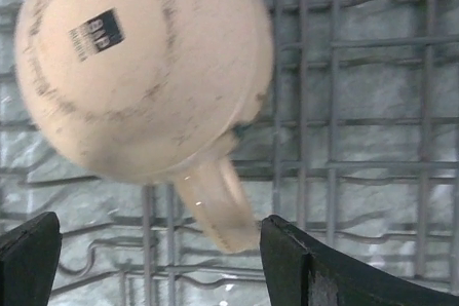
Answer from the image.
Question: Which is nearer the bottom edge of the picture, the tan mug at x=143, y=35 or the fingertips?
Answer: The fingertips

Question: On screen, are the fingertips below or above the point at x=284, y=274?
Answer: Above

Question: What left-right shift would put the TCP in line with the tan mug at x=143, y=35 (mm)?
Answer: Left: 7 millimeters

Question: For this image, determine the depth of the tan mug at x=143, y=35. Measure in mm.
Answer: 131 millimeters

